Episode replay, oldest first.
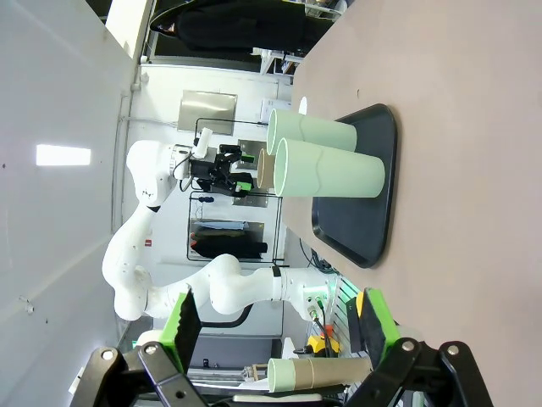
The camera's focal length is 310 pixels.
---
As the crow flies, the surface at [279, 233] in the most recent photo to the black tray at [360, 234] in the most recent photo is 3.80 meters.
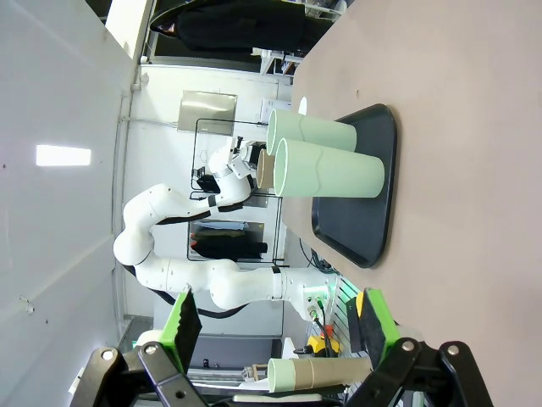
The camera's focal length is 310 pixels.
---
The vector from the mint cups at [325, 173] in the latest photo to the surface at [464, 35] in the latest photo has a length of 0.26 meters.
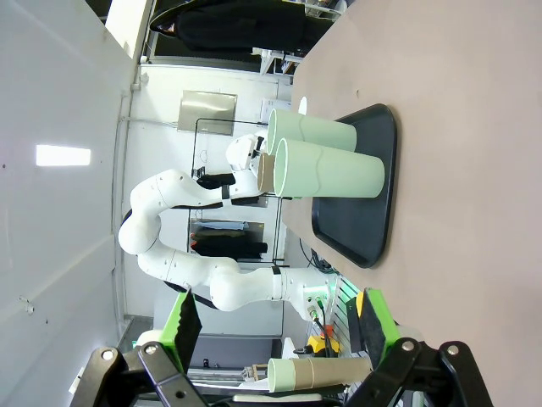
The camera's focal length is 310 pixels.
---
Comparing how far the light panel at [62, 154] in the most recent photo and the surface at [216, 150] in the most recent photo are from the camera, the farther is the surface at [216, 150] in the most recent photo.
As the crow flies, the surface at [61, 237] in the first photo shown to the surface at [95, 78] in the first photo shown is 1.72 meters.
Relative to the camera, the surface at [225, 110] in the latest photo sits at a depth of 4.23 meters.
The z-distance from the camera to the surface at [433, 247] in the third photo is 0.33 meters.
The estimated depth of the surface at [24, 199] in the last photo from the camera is 1.79 meters.
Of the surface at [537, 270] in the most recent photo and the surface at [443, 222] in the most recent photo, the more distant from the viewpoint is the surface at [443, 222] in the most recent photo.
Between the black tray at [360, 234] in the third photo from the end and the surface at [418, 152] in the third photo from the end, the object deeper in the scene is the black tray at [360, 234] in the third photo from the end.
